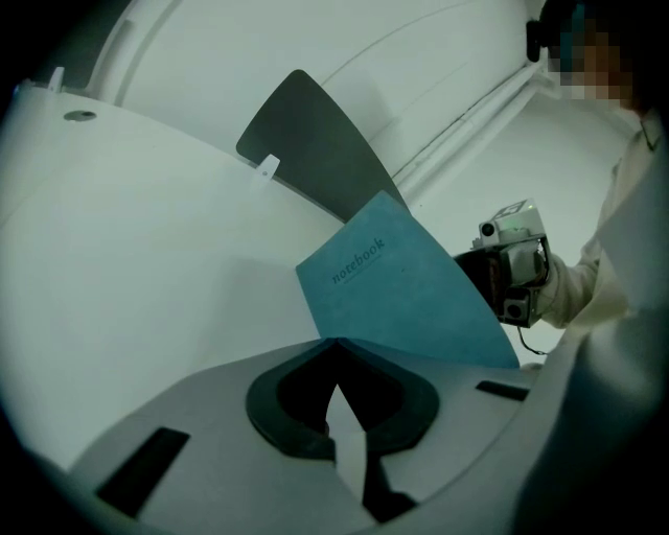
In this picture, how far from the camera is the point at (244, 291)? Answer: 0.151 m
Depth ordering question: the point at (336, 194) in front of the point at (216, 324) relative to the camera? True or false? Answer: False
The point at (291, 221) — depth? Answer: 0.325 m
